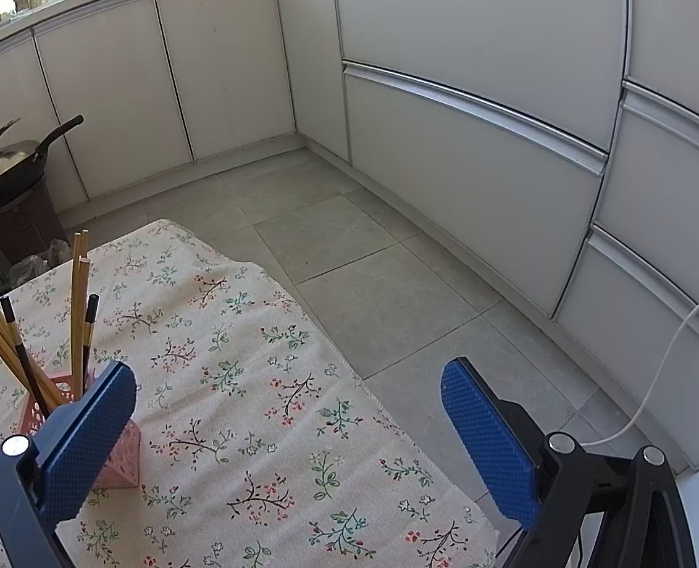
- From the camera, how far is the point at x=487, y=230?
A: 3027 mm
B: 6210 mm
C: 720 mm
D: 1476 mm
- C
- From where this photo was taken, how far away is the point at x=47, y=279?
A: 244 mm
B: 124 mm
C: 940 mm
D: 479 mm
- D
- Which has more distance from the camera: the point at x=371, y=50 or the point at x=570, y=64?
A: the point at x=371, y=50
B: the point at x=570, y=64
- A
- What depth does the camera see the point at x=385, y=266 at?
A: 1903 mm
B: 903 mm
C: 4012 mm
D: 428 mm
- B
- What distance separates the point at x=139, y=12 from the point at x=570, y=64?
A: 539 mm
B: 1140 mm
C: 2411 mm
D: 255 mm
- B
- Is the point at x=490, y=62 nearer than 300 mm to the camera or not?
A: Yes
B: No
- B
